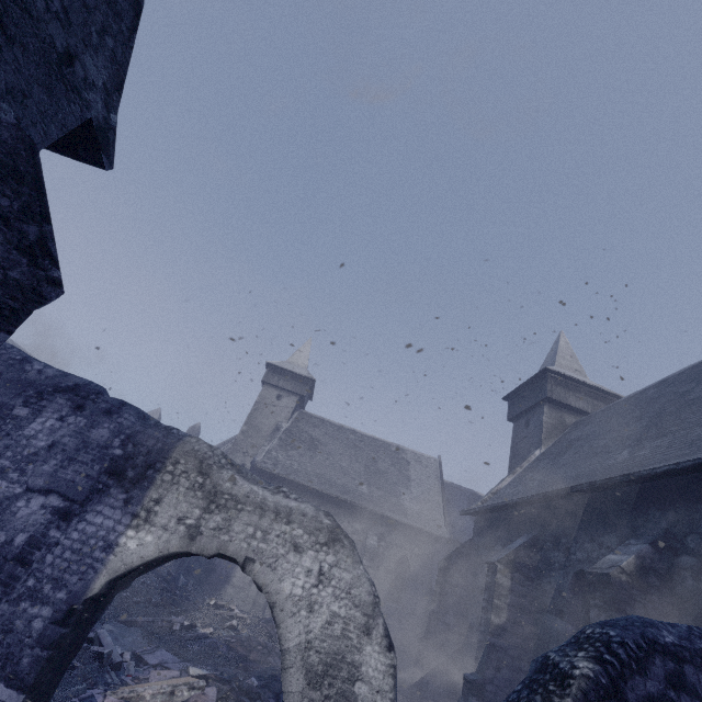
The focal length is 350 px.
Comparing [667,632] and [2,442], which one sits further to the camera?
[2,442]

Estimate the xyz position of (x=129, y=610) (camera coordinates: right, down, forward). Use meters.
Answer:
(-6.90, 8.10, 10.95)

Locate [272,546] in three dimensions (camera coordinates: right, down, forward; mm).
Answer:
(-1111, 2774, 4973)

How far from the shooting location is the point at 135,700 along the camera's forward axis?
6609 mm

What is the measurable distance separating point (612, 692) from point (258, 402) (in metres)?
26.3

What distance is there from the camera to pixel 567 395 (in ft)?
59.7

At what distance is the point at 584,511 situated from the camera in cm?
947

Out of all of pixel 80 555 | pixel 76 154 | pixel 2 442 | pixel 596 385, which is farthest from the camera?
pixel 596 385

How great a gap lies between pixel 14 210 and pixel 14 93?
4.14 ft

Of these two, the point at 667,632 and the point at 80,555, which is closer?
the point at 667,632

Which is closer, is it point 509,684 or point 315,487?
point 509,684

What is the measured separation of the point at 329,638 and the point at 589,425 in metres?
15.2

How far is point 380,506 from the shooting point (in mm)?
22828

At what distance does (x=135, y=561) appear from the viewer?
4.81 meters

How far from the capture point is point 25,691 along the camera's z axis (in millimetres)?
4090

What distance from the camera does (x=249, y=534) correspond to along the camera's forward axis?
16.5 ft

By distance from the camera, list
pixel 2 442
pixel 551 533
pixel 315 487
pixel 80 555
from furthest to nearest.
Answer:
pixel 315 487
pixel 551 533
pixel 2 442
pixel 80 555

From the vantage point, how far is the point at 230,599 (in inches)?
727

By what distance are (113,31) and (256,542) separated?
23.5 ft

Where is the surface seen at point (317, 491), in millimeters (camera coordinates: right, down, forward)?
(-2170, 9142, 22766)

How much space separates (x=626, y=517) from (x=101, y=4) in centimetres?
1306

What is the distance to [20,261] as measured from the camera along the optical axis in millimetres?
3820

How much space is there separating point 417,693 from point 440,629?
216cm
